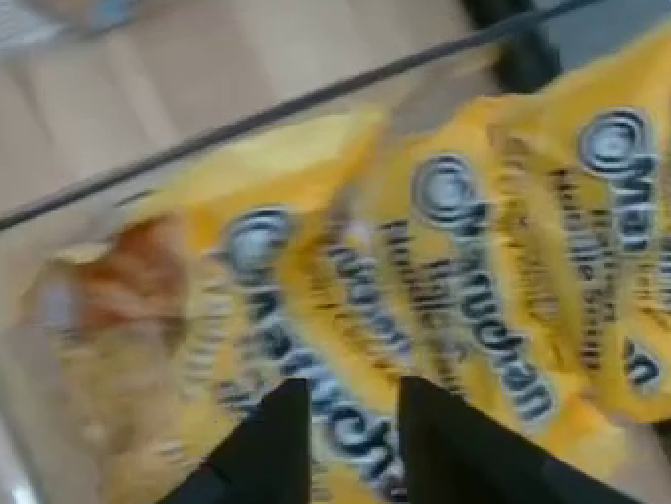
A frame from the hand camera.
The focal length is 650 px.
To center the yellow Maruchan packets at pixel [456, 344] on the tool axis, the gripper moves 4 cm to the right and 3 cm down.
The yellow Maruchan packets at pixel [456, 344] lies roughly 11 cm from the fingertips.
